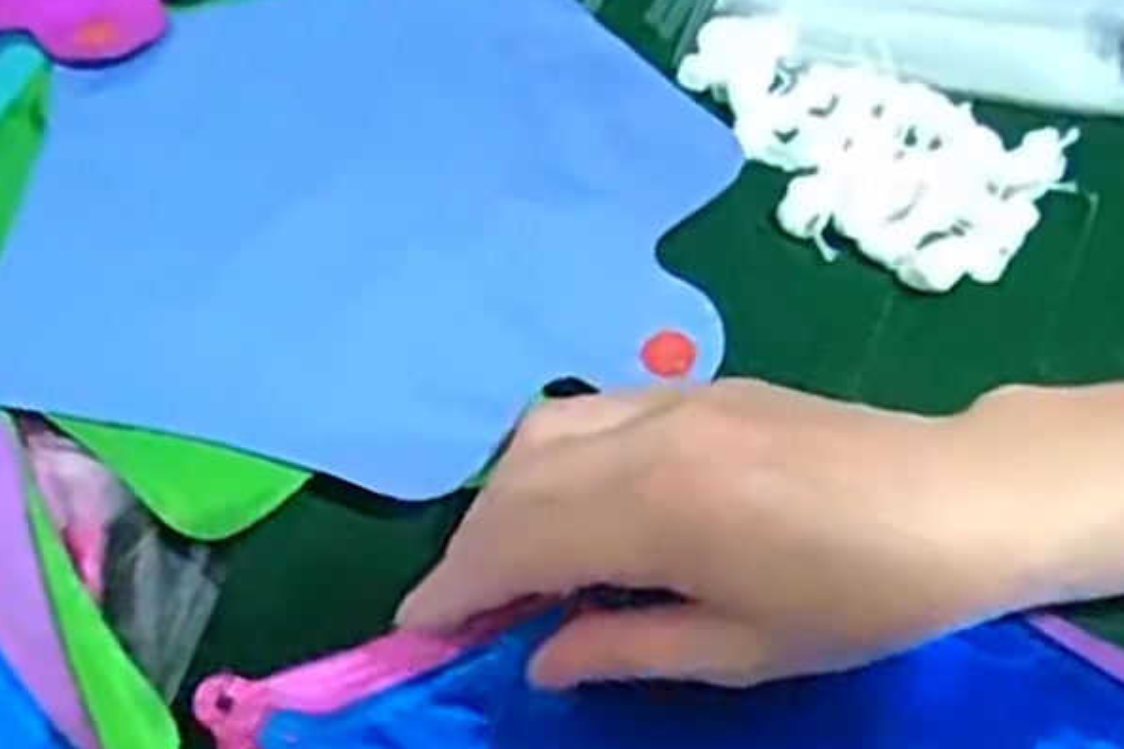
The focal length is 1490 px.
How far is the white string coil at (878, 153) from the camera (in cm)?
48.6
